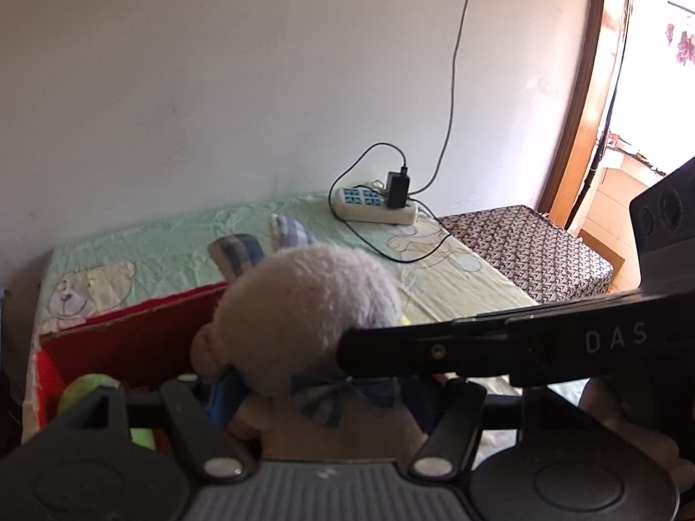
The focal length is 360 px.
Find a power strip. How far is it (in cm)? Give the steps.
Location: (354, 204)
Opposite edges: (332, 202), (417, 209)
Apparent size = sqrt((417 - 332)^2 + (209 - 202)^2) = 85 px
Actual size: about 17.4 cm
Distance from the camera = focal length * actual size / apparent size = 360 * 17.4 / 85 = 73.7 cm
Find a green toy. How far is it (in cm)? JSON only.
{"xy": [71, 391], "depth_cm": 20.2}
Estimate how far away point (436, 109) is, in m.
0.828
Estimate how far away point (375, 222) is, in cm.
71.6
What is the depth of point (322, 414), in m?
0.121
